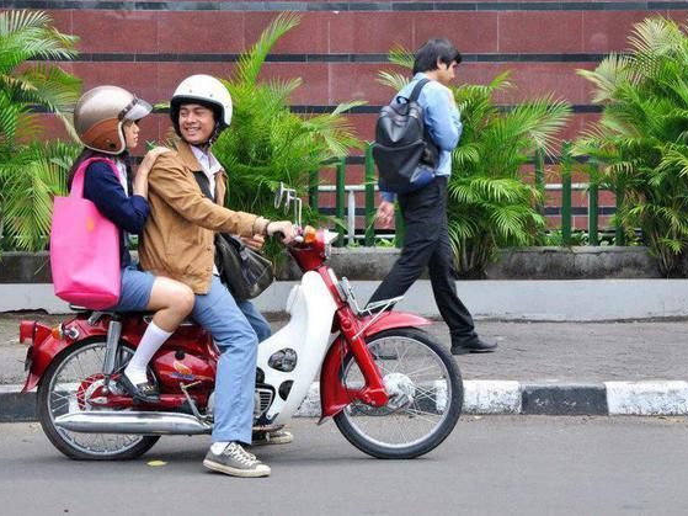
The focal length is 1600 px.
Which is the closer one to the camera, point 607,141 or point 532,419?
point 532,419

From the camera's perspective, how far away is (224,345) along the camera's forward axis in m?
6.32

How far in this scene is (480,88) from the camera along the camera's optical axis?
415 inches

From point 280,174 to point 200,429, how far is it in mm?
4075

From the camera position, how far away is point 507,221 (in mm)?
10399

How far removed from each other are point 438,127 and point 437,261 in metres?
0.76

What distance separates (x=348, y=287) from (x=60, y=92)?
474 centimetres

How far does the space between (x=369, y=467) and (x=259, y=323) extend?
79 centimetres

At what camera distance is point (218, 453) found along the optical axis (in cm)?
625

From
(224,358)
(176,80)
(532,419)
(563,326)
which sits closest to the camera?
(224,358)

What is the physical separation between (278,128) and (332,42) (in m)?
3.26

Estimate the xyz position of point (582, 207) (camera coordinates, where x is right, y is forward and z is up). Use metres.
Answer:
(1.67, 11.18, 0.35)

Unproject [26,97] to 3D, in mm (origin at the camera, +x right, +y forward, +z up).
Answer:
(-2101, 10554, 1059)

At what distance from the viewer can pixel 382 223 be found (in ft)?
28.5

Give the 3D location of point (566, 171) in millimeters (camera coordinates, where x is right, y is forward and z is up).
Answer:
(1529, 10954, 592)

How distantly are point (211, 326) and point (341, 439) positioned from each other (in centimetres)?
114

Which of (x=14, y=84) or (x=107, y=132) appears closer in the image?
(x=107, y=132)

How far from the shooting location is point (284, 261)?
10734 millimetres

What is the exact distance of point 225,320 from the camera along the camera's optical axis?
20.8ft

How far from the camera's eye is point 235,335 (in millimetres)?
6312

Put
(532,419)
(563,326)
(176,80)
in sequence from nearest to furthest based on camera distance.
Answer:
(532,419) → (563,326) → (176,80)

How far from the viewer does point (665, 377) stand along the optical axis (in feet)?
26.7

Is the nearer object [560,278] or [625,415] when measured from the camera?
[625,415]
